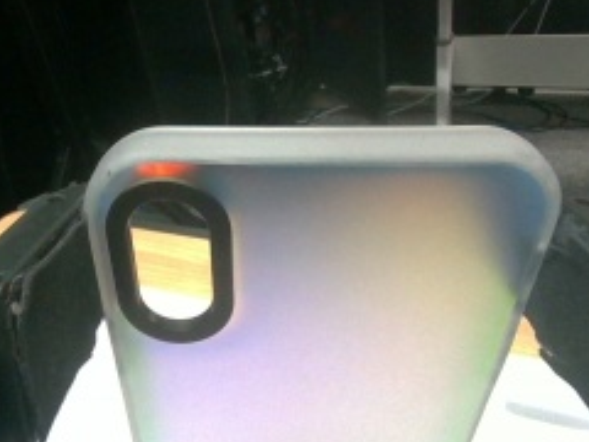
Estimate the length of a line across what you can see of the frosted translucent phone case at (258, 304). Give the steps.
True span ≈ 6.3 cm
Opposite edges: (104, 304), (521, 304)
Span in pixels = 521 − 104 = 417 px
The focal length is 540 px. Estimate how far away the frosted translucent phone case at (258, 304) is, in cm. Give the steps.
Depth = focal length × true span ÷ span in pixels = 540 × 6.3 ÷ 417 = 8.2 cm
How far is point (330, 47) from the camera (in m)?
1.95
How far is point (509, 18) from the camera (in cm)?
164.0
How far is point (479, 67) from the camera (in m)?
1.56
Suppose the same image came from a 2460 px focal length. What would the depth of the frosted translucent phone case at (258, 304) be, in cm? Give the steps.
Depth = focal length × true span ÷ span in pixels = 2460 × 6.3 ÷ 417 = 37.2 cm
